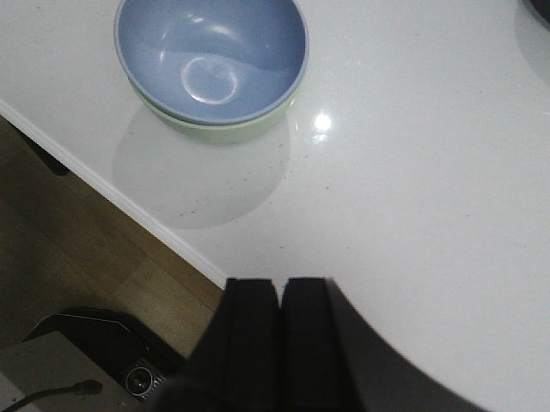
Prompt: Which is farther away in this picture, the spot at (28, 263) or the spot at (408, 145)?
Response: The spot at (28, 263)

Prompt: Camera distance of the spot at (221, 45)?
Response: Roughly 35.8cm

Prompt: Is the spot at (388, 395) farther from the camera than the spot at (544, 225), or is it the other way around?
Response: The spot at (544, 225)

